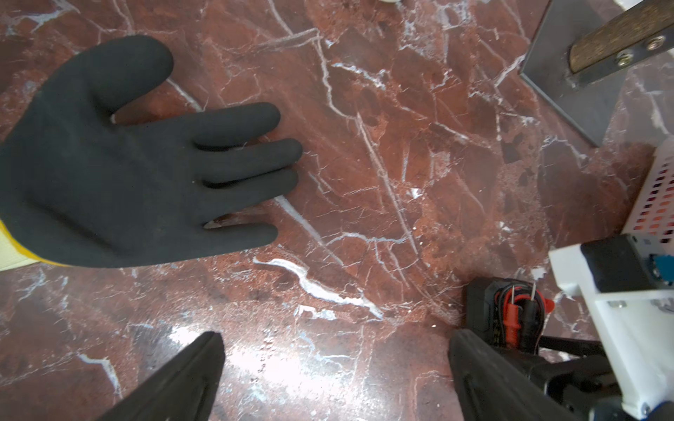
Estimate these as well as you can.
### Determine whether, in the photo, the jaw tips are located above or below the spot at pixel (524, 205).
In the photo, the jaw tips are below the spot at pixel (524, 205).

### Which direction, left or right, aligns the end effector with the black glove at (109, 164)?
Left!

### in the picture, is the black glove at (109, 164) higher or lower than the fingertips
The black glove at (109, 164) is higher in the picture.

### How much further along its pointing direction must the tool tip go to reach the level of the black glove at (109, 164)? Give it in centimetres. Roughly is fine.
Roughly 8 centimetres ahead of the tips.

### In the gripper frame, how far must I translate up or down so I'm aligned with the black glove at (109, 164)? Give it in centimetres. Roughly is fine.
Shift 5 centimetres up.

